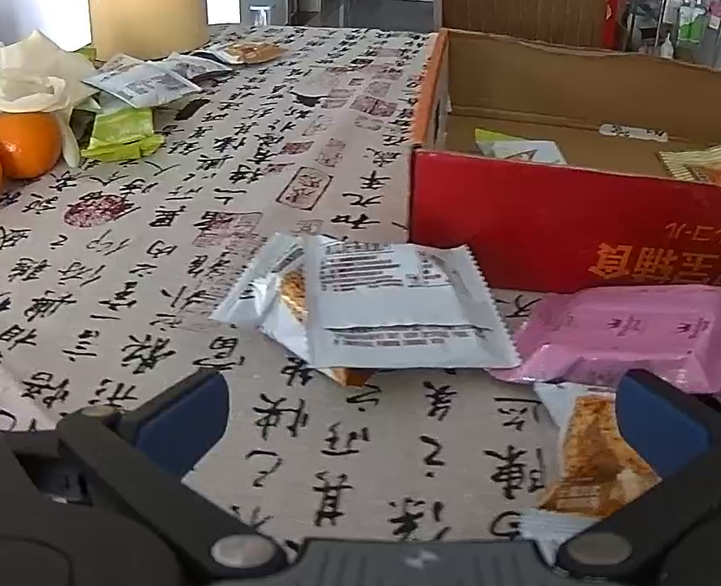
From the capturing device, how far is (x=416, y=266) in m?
0.24

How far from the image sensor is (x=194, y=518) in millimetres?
69

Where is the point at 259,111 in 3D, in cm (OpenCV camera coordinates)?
(-8.2, -14.2, 46.2)

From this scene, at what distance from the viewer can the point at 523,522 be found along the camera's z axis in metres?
0.16

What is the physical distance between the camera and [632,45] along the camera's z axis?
1.96m

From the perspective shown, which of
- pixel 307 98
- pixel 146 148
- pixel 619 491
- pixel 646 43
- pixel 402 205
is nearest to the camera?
pixel 619 491

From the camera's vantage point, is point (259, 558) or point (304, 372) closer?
point (259, 558)

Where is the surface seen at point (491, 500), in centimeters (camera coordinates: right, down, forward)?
(4.3, 7.1, 19.5)

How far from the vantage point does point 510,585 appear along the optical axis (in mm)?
56

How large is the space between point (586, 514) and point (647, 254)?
138 mm

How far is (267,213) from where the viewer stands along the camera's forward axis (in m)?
0.34

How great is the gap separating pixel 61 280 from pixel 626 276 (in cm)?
27.9

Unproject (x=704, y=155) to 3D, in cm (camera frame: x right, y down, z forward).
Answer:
(25.6, -9.8, 39.5)

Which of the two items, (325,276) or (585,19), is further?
(585,19)

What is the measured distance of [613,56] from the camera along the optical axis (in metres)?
0.40

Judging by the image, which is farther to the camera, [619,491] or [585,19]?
[585,19]

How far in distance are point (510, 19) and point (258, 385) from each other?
1.09 m

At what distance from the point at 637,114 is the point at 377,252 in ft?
1.01

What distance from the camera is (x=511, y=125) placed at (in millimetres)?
441

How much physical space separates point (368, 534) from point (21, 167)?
32.6cm

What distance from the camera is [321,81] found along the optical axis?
52.0cm

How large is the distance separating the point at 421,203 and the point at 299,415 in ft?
0.34

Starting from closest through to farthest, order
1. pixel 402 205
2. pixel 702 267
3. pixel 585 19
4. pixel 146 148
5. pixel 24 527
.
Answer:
pixel 24 527 → pixel 702 267 → pixel 402 205 → pixel 146 148 → pixel 585 19
